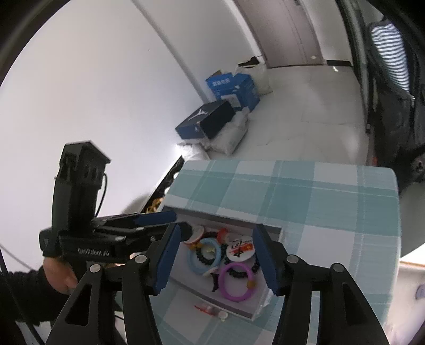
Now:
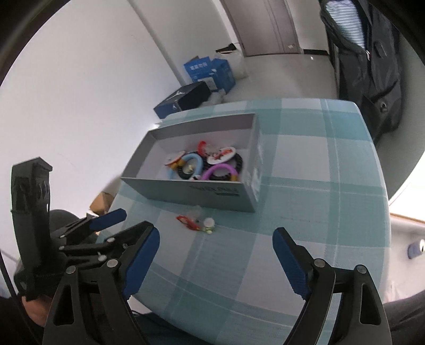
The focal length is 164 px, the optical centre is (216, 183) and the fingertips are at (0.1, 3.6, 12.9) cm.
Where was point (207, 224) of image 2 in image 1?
[221, 315]
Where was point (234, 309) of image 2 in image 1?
out of view
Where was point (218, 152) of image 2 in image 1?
[238, 243]
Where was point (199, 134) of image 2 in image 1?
[220, 223]
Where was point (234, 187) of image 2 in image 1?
[245, 316]
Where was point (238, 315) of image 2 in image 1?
out of view
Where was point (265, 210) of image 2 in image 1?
[275, 312]
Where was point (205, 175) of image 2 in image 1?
[223, 269]
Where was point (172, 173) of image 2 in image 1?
[191, 254]
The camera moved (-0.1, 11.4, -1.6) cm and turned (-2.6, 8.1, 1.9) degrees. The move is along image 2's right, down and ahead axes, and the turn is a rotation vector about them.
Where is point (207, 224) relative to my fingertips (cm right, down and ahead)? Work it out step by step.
Same point in image 1: (221, 315)
Lens distortion: too large to triangulate
Estimated depth ≈ 18.1 cm
Right of the camera = (x - centre x) · depth / focal length = (207 - 216) · 18.1 / 164 = -1.0 cm
Down from the camera = (y - centre y) · depth / focal length = (224 - 183) · 18.1 / 164 = 4.5 cm
Offset = (right, down, depth) - fingertips = (-1.0, 4.5, 18.1) - (0.1, 3.6, 12.9) = (-1.1, 0.9, 5.2) cm
Between the fingers? no
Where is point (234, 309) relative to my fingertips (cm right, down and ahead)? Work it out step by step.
Same point in image 1: out of view, so can't triangulate
Estimated depth ≈ 12.5 cm
Right of the camera ≈ 1.8 cm
Down from the camera ≈ 12.3 cm
Offset = (right, down, depth) - fingertips = (1.8, 12.3, 12.5) - (0.1, 3.6, 12.9) = (1.7, 8.7, -0.4) cm
Between the fingers? no
